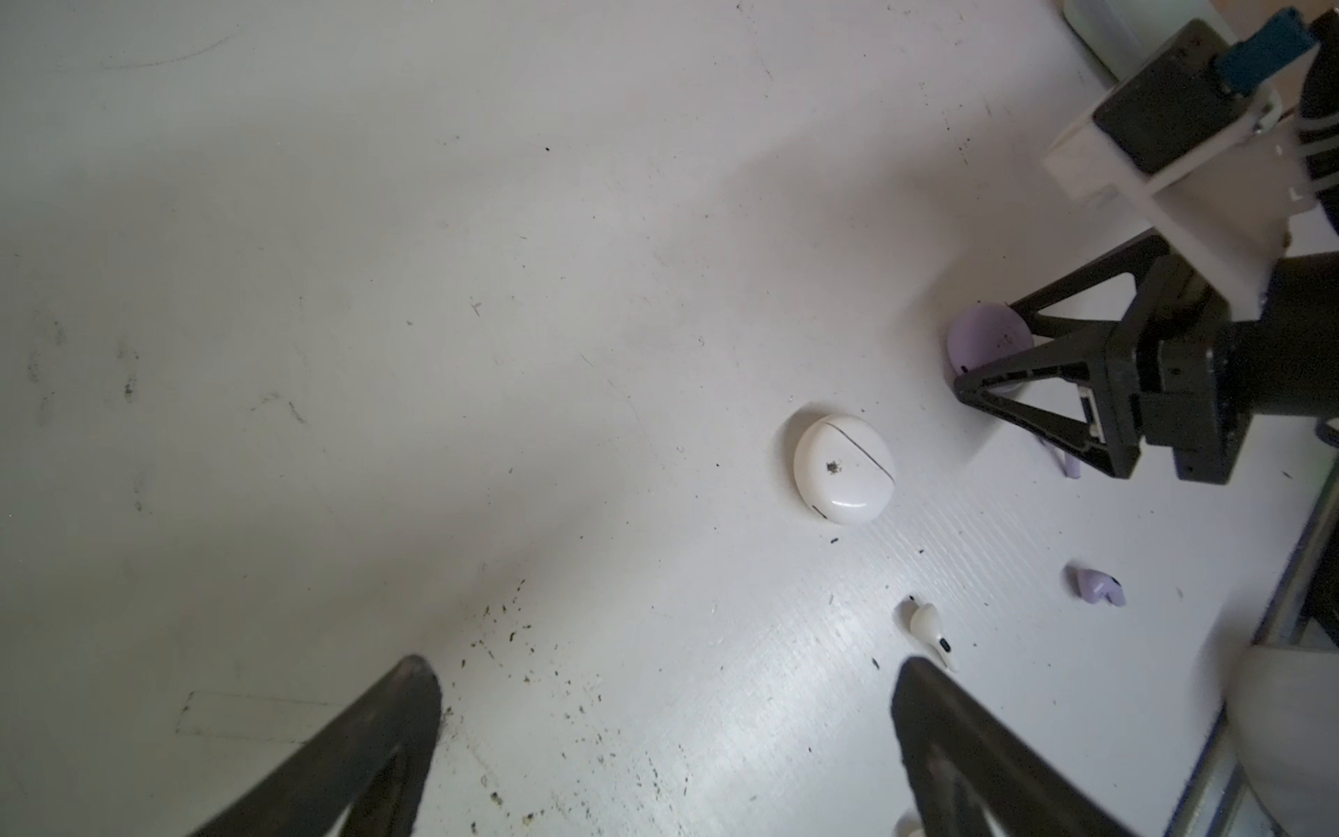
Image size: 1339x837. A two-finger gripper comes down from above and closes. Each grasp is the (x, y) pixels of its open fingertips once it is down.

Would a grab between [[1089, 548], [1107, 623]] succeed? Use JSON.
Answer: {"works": true}

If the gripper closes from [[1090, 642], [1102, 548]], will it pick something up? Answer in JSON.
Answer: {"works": true}

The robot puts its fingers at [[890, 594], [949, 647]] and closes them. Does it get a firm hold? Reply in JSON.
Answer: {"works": false, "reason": "slips"}

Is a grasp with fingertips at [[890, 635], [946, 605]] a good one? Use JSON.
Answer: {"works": true}

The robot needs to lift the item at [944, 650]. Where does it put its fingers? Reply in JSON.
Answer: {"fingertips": [[900, 661], [955, 623]]}

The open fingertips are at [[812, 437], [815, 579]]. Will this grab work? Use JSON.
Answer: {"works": false, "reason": "finger_hits_object"}

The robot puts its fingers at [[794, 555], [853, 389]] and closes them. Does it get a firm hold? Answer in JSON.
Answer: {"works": true}

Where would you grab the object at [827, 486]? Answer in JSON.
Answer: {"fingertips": [[810, 400], [858, 547]]}

